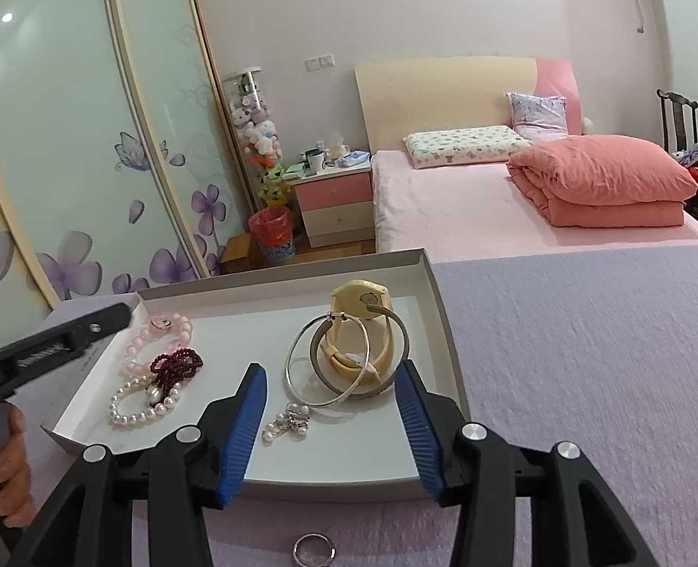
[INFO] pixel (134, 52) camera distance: 1.0 metres
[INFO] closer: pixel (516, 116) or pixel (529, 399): pixel (529, 399)
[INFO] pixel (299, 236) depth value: 2.1 metres
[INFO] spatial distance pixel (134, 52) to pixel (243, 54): 0.8 metres
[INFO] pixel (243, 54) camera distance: 1.7 metres
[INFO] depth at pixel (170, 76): 1.3 metres
